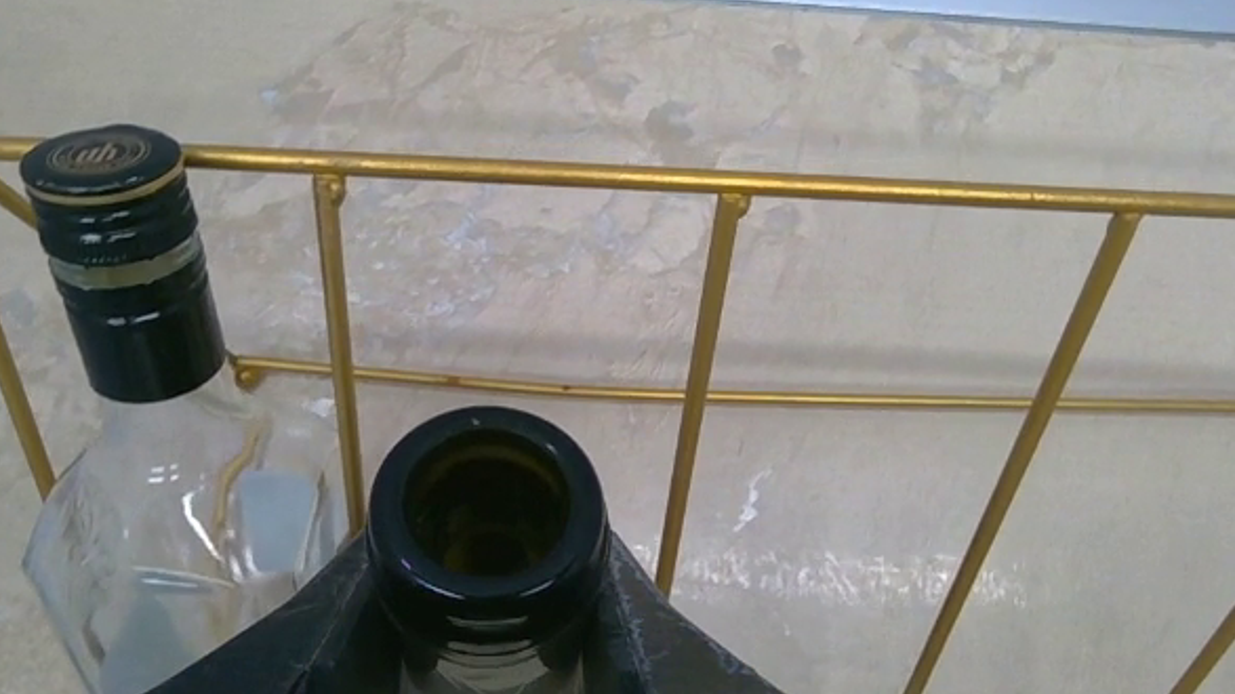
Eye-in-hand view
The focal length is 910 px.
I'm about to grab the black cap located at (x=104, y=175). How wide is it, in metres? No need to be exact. It's about 0.03 m across.
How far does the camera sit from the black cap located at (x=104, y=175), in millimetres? It's about 163 mm away.
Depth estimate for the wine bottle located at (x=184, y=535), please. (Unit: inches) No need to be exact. Around 8 in.
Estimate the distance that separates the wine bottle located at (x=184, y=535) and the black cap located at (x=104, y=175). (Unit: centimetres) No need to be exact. roughly 8 cm
